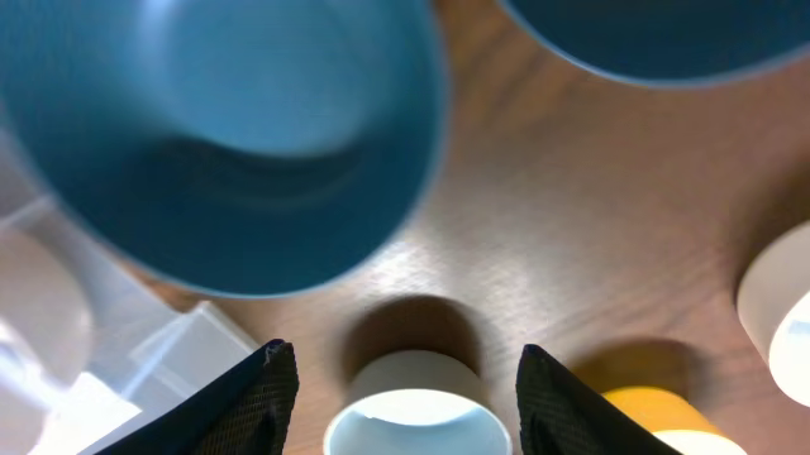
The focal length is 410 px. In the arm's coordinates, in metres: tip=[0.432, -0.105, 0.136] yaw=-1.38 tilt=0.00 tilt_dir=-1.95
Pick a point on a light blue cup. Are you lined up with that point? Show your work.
Light blue cup: pixel (225, 124)
Spot straight below the gripper: (401, 219)
Gap right in the image ≈ -0.093 m
Gap up in the image ≈ 0.029 m
Image right, in the arm's axes = (cos(yaw), sin(yaw)) = (cos(-1.38), sin(-1.38)) = (0.190, -0.982)
Image up, in the arm's axes = (-sin(yaw), cos(yaw)) = (0.982, 0.190)
Move = gap right × image right + gap up × image up = -0.093 × (0.190, -0.982) + 0.029 × (0.982, 0.190) = (0.011, 0.097) m
New position = tip + move = (0.432, -0.105) + (0.011, 0.097) = (0.443, -0.008) m
Distance to move = √(0.011² + 0.097²) = 0.098 m
Lined up (within 0.02 m)? 0.098 ≥ 0.02, so no
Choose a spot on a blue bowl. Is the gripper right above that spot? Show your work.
Blue bowl: pixel (665, 43)
Spot straight below the gripper: (401, 219)
Gap right in the image ≈ 0.106 m
Gap up in the image ≈ 0.070 m
Image right, in the arm's axes = (cos(yaw), sin(yaw)) = (cos(-1.38), sin(-1.38)) = (0.190, -0.982)
Image up, in the arm's axes = (-sin(yaw), cos(yaw)) = (0.982, 0.190)
Move = gap right × image right + gap up × image up = 0.106 × (0.190, -0.982) + 0.070 × (0.982, 0.190) = (0.089, -0.091) m
New position = tip + move = (0.432, -0.105) + (0.089, -0.091) = (0.521, -0.196) m
Distance to move = √(0.089² + (-0.091)²) = 0.127 m
Lined up (within 0.02 m)? 0.127 ≥ 0.02, so no
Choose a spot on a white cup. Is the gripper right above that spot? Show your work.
White cup: pixel (414, 412)
Spot straight below the gripper: (401, 219)
Gap right in the image ≈ 0.011 m
Gap up in the image ≈ -0.193 m
Image right, in the arm's axes = (cos(yaw), sin(yaw)) = (cos(-1.38), sin(-1.38)) = (0.190, -0.982)
Image up, in the arm's axes = (-sin(yaw), cos(yaw)) = (0.982, 0.190)
Move = gap right × image right + gap up × image up = 0.011 × (0.190, -0.982) + (-0.193) × (0.982, 0.190) = (-0.187, -0.047) m
New position = tip + move = (0.432, -0.105) + (-0.187, -0.047) = (0.245, -0.152) m
Distance to move = √((-0.187)² + (-0.047)²) = 0.193 m
Lined up (within 0.02 m)? 0.193 ≥ 0.02, so no
